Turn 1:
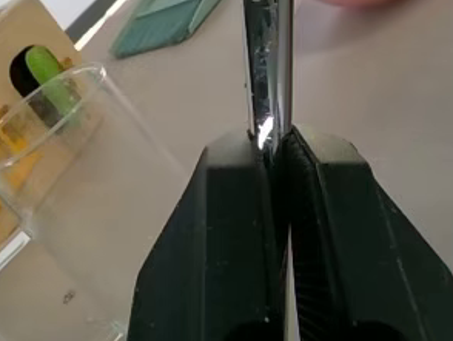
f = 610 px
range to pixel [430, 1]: 15.2 inches
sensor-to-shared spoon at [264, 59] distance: 3.8 inches
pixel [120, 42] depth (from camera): 26.9 inches
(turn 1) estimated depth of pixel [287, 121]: 3.9 inches
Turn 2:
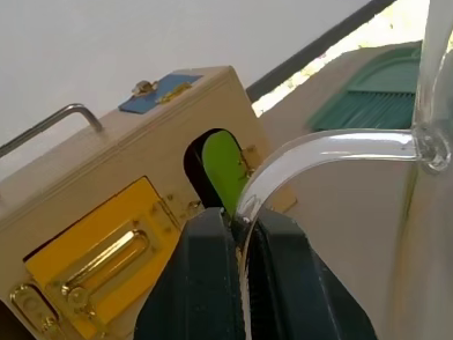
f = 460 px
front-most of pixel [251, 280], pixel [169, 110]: Pixel [251, 280]
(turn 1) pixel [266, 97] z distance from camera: 3.8 inches
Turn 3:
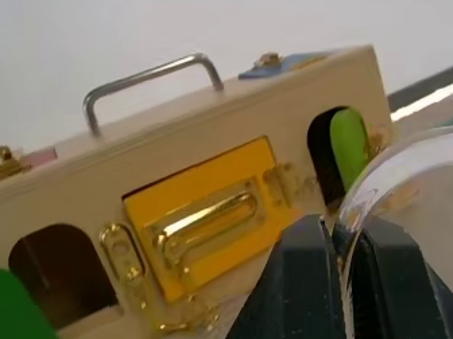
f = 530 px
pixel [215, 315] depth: 13.7 inches
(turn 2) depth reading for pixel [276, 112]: 23.5 inches
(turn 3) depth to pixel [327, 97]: 14.6 inches
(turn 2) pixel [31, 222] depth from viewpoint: 11.6 inches
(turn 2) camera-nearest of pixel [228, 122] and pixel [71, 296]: Pixel [71, 296]
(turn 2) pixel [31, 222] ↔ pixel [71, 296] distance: 2.2 inches
